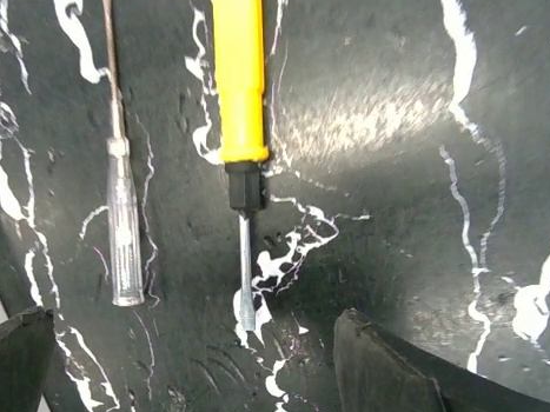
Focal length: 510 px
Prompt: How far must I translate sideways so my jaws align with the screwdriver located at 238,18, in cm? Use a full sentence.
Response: Compared with the fingertips, the screwdriver located at 238,18 sits off to the side by 1.7 centimetres right.

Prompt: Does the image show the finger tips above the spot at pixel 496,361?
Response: Yes.

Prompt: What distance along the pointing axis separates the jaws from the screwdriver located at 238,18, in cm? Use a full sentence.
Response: The gripper's remaining advance to be level with the screwdriver located at 238,18 is 10.2 centimetres.

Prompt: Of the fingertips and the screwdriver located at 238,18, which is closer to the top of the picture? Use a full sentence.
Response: The screwdriver located at 238,18 is closer to the top edge than the fingertips.

